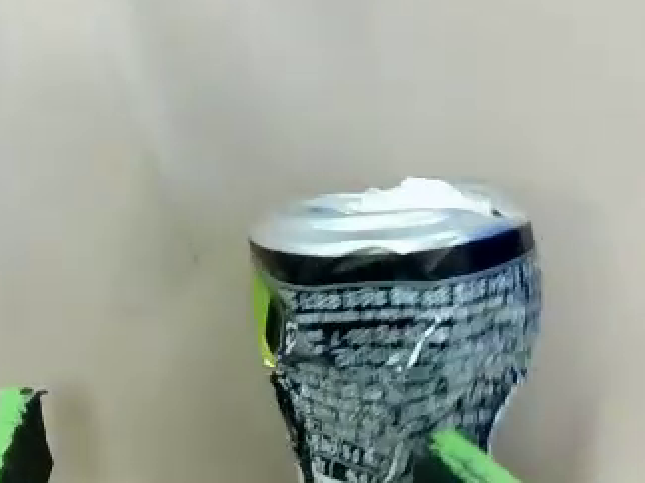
Where along the depth axis is the surface at (356,12), counting from the camera in centimeters? Answer in JSON.
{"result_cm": 17.1}
Is the surface at (500,276) at less than 20 cm from the camera? Answer in JSON.
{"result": true}
The surface at (538,214) vs the surface at (502,368), which is nearer the lens? Answer in JSON.
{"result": "surface at (502,368)"}
Please compute the straight-line distance between the surface at (356,12) and the surface at (500,276). Answer in centimeters. Answer in JSON.
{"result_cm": 7.7}
Give me the depth of the surface at (226,348). Answer in centimeters. Answer in JSON.
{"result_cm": 17.9}
For the log: distance between the surface at (226,348) and the surface at (502,368) in centimeters? Answer in JSON.
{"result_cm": 7.1}
Distance of the surface at (218,480) from the lens in centimeters? Answer in JSON.
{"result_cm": 18.4}
